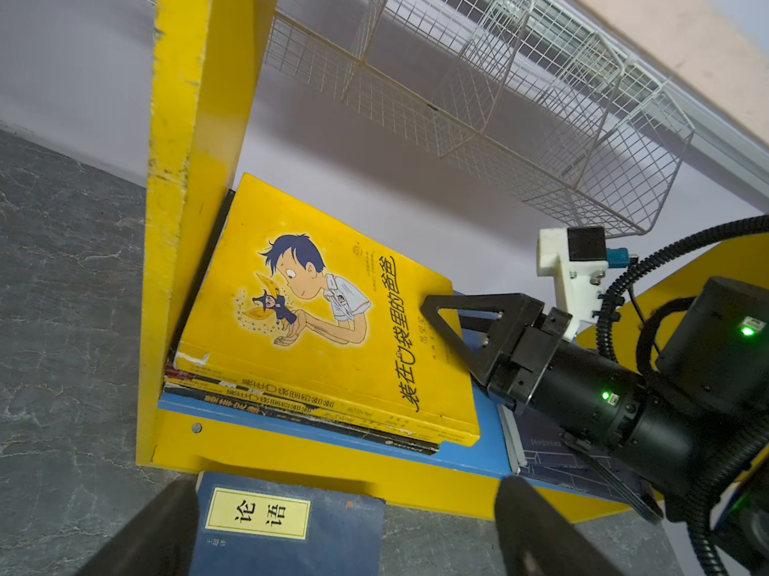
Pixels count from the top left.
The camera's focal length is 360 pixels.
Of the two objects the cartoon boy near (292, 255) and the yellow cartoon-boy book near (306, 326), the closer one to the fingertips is the yellow cartoon-boy book.
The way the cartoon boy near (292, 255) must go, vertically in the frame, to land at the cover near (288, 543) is down.
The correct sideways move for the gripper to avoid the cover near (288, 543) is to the right.
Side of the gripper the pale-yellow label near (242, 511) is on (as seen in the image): left
